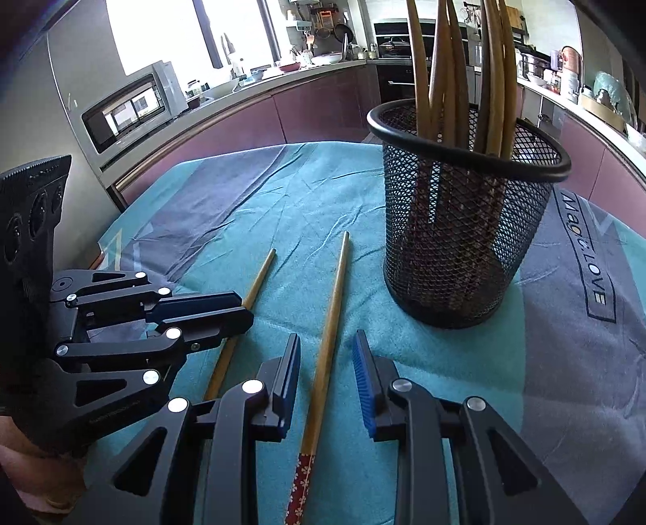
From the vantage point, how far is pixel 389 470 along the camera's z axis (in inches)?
3.32

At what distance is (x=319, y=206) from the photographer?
21.0 centimetres

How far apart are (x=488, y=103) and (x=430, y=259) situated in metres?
0.091

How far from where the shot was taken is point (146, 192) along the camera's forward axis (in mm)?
362

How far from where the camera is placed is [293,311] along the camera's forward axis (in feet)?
0.486

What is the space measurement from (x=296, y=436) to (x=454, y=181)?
12.5cm

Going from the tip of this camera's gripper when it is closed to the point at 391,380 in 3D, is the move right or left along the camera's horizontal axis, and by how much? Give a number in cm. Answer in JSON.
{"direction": "right", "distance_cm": 2.4}

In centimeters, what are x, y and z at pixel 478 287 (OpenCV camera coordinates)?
(7.0, 0.4, 9.8)

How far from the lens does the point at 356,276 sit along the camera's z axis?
0.157 metres

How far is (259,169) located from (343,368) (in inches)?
10.24

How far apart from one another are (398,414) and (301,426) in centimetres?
5.8

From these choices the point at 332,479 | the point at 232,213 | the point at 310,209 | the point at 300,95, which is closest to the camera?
the point at 332,479

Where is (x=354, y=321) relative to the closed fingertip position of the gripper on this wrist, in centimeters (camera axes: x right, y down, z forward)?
(1.6, -1.3, 0.8)

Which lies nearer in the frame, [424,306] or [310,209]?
[424,306]

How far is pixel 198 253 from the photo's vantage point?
202 mm

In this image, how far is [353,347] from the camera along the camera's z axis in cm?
11.9

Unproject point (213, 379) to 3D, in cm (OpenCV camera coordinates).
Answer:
(-6.6, 5.9, 12.8)

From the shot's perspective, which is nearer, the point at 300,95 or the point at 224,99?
the point at 224,99

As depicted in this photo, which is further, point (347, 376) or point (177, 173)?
point (177, 173)

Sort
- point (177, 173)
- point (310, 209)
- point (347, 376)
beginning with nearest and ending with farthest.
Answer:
point (347, 376), point (310, 209), point (177, 173)

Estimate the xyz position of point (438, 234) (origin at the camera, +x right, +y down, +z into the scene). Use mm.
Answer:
(44, -18, 88)

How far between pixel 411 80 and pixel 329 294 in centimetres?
226.6

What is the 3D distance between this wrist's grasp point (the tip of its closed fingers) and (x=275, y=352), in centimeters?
3.0

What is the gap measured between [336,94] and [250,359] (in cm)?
173.0

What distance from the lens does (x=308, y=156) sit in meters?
0.271

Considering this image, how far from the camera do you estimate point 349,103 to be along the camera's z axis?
150.6cm

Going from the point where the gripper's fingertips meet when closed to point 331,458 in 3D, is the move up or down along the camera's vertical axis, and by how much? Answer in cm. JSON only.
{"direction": "down", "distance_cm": 4.6}
